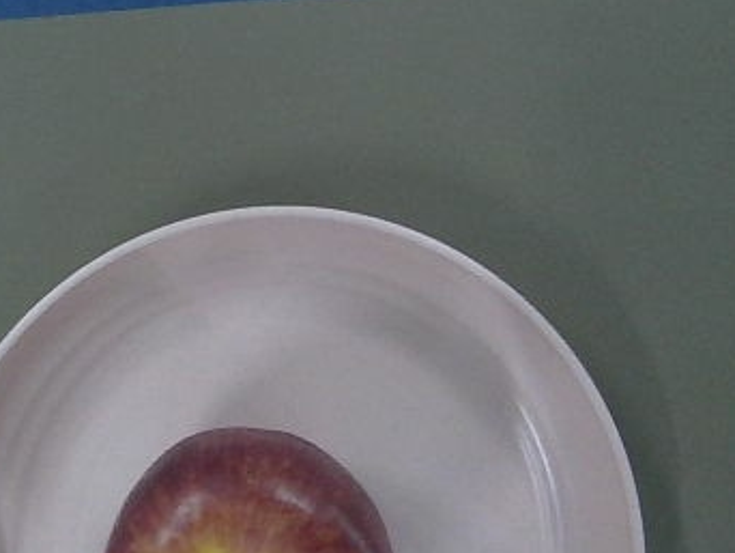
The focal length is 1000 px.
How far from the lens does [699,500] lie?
1.028 feet

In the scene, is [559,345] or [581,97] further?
[581,97]

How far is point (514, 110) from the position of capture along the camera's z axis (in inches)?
12.38

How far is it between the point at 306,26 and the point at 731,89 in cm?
13.2

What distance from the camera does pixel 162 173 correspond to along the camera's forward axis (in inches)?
11.98

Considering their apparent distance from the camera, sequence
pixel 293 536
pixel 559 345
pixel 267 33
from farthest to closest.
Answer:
pixel 267 33
pixel 559 345
pixel 293 536

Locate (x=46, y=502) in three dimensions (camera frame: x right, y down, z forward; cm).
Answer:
(-9.6, 6.8, 29.1)

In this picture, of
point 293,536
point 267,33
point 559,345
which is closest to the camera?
point 293,536

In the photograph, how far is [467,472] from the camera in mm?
302

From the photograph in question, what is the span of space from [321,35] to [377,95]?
0.084 feet

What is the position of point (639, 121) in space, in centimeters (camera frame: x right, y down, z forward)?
(8.2, -4.7, 31.8)

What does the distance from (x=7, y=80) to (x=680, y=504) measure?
243 mm

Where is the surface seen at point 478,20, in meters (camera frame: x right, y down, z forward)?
(0.034, -0.079, 0.315)

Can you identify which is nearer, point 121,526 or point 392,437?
point 121,526

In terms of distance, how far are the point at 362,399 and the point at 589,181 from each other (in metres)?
0.096

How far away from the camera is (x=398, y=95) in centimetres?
31.2

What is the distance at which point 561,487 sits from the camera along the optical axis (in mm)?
298

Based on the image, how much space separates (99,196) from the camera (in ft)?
0.992

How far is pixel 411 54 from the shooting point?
312 millimetres

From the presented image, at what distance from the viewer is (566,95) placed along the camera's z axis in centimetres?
31.6
